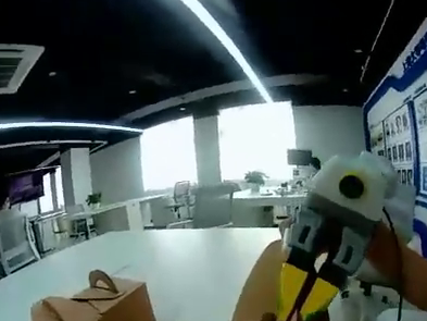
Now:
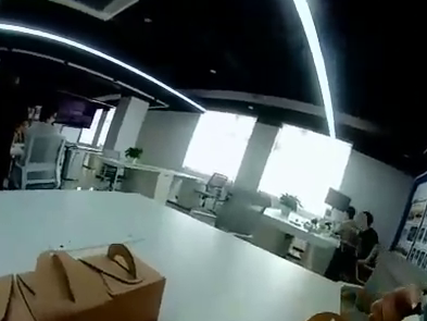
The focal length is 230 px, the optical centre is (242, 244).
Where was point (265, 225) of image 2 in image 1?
[241, 208]
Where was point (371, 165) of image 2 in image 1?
[316, 113]
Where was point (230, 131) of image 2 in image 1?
[173, 137]
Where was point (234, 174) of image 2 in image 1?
[194, 176]
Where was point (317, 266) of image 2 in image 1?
hidden
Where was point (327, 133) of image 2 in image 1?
[263, 100]
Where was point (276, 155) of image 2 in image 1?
[224, 141]
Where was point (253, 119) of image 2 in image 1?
[189, 118]
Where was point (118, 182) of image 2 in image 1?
[93, 232]
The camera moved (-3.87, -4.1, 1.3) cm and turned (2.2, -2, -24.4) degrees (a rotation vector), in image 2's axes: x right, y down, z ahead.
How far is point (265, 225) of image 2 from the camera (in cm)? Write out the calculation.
In image 1: (241, 208)
Lens distortion: small
Without the rotation = (241, 208) rotated by (-2.2, 2, 24.4) degrees = (262, 221)
Disparity in y = 221 - 225 = -4 px, too small to triangulate
Depth ≈ 234.7 cm
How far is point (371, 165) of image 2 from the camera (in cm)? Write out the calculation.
In image 1: (316, 113)
Lens distortion: too large to triangulate
Depth ≈ 372.3 cm
